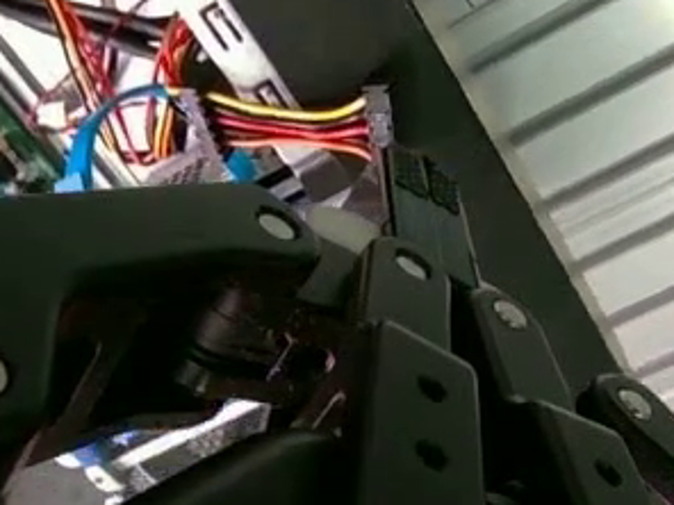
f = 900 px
Measured from the camera, the farther of the spot at <502, 258> and the spot at <281, 399> is the spot at <502, 258>.
Looking at the spot at <294, 28> and the spot at <281, 469>, the one further back is the spot at <294, 28>.
Of the spot at <451, 117> and the spot at <306, 492>, the shallower in depth is the spot at <306, 492>.
Looking through the camera, the spot at <301, 160> is about 23.1 centimeters away.
